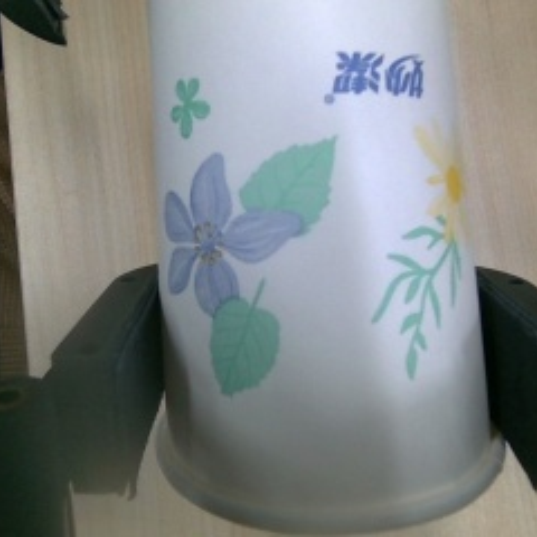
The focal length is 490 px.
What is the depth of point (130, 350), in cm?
6.5
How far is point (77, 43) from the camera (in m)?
0.165
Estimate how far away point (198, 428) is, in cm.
6.5
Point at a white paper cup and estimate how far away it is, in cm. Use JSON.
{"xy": [327, 435], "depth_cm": 5.8}
